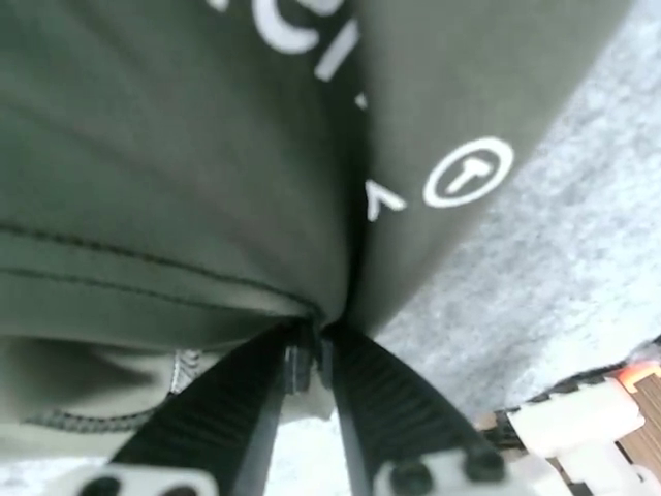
Question: camera to point (196, 298) distance pls
Answer: approx. 3.9 inches

Question: camera to point (535, 310) distance pls
Answer: approx. 5.8 inches

Question: camera to point (557, 219) distance pls
Answer: approx. 4.6 inches

Question: camera to point (411, 37) distance pls
Answer: approx. 2.7 inches

Question: camera to point (421, 364) distance pls
Answer: approx. 5.9 inches

Question: camera to point (150, 437) distance pls
Answer: approx. 3.2 inches

